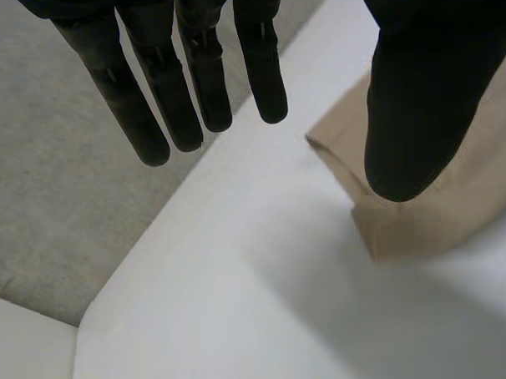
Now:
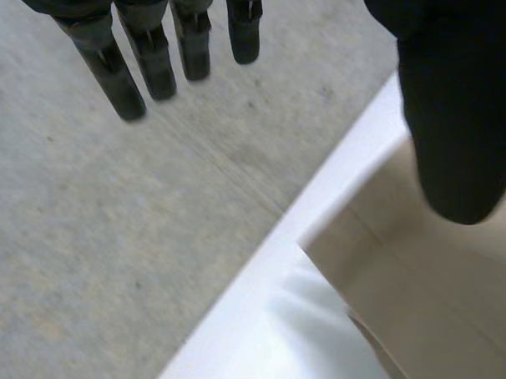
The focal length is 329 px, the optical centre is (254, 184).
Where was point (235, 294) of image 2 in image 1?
[220, 146]
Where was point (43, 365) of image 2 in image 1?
[86, 194]
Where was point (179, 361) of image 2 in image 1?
[183, 190]
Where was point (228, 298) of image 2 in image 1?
[215, 149]
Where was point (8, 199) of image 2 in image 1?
[35, 69]
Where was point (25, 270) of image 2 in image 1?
[60, 128]
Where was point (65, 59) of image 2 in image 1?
out of view
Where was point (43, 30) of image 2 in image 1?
out of view
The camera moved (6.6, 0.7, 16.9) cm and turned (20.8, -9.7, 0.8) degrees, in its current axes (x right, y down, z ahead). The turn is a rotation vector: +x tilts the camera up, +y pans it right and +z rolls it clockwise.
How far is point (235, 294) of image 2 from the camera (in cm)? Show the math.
In image 1: (220, 146)
Lens distortion: small
Without the rotation = (220, 146) rotated by (-20.8, 9.7, -0.8) degrees = (277, 268)
Disparity in x = 277 - 235 = 42 px
Pixels from centre = 277 - 254 = 23 px
Depth = (focal length * move right - pixels from centre * move ahead) / disparity = (329 * 6.6 - 23 * 16.9) / 42 = (2171.4 - 388.7) / 42 = 1782.7 / 42 = 42.4 cm
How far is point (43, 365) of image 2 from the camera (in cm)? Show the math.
In image 1: (86, 194)
Lens distortion: small
Without the rotation = (86, 194) rotated by (-20.8, 9.7, -0.8) degrees = (142, 318)
Disparity in x = 142 - 43 = 99 px
Pixels from centre = 142 - 254 = -112 px
Depth = (focal length * move right - pixels from centre * move ahead) / disparity = (329 * 6.6 - (-112) * 16.9) / 99 = (2171.4 - (-1892.8)) / 99 = 4064.2 / 99 = 41.1 cm
